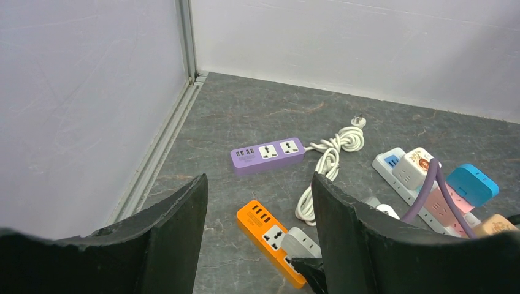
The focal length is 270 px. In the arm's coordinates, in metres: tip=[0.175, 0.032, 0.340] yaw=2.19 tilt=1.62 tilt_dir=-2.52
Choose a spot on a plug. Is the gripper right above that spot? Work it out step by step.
Plug: pixel (300, 247)
Where the gripper would land: below the image
Error right in the image: about 0.075 m
Error up in the image: about 0.059 m
Image right, in the arm's axes = (cos(yaw), sin(yaw)) = (cos(2.19), sin(2.19)) = (-0.580, 0.814)
Image up, in the arm's axes = (-sin(yaw), cos(yaw)) = (-0.814, -0.580)
Move = error right * image right + error up * image up = 0.075 * (-0.580, 0.814) + 0.059 * (-0.814, -0.580) = (-0.092, 0.027) m
Target = tip + move = (0.175, 0.032) + (-0.092, 0.027) = (0.083, 0.059) m
Distance to move = sqrt((-0.092)^2 + 0.027^2) = 0.096 m
Lined up (within 0.02 m)? 0.096 >= 0.02, so no
